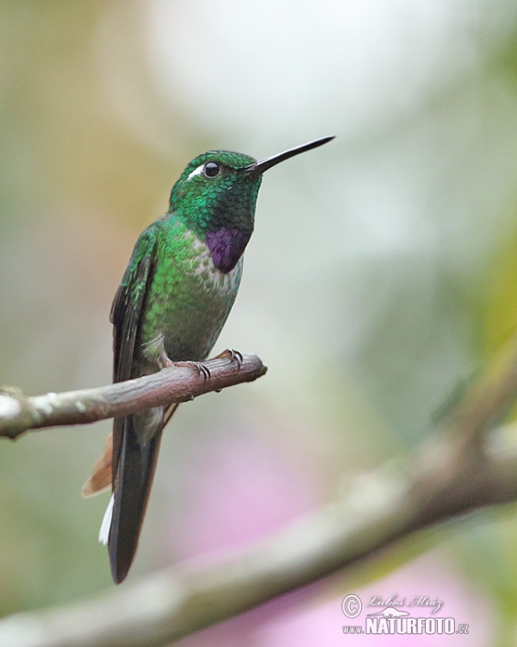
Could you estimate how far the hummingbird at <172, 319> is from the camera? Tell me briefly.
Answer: Estimated at 22.5 cm.
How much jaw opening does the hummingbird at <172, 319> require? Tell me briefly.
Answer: About 2.6 cm, judging by the image.
